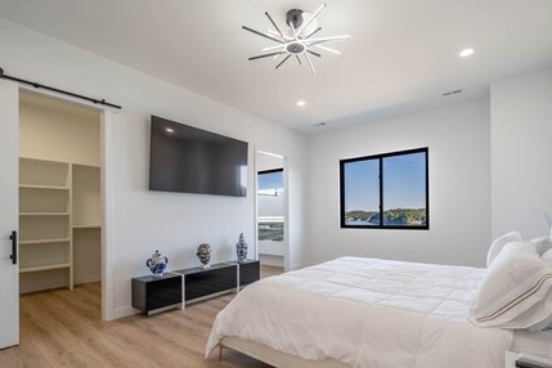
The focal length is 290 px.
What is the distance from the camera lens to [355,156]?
5616 millimetres

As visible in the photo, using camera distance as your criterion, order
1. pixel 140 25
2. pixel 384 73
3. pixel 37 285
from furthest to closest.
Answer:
pixel 37 285
pixel 384 73
pixel 140 25

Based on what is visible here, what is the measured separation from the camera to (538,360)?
90cm

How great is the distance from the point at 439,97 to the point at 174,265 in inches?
175

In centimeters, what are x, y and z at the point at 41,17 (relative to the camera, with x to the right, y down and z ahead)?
(-202, -141, 283)

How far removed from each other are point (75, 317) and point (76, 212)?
88.1 inches

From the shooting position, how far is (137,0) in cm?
257

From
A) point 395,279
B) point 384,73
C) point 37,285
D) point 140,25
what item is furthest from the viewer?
point 37,285

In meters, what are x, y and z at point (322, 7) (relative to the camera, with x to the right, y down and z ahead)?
(0.36, -1.28, 2.29)

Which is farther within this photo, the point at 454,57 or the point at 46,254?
the point at 46,254

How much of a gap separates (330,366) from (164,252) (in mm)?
2763

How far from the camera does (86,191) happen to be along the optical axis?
201 inches

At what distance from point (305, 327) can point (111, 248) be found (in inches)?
101

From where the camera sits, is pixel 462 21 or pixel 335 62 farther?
pixel 335 62

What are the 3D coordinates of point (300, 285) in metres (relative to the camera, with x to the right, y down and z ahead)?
(0.19, 0.78, 2.09)

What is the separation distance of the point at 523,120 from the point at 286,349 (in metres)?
3.92

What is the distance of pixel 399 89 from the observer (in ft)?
13.2

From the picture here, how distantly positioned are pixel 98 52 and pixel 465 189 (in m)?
5.14

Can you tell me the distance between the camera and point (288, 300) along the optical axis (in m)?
1.91

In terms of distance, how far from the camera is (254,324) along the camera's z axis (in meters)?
2.01

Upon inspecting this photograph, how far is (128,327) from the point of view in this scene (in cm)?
295

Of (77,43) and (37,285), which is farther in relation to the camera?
(37,285)

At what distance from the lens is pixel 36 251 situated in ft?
14.7
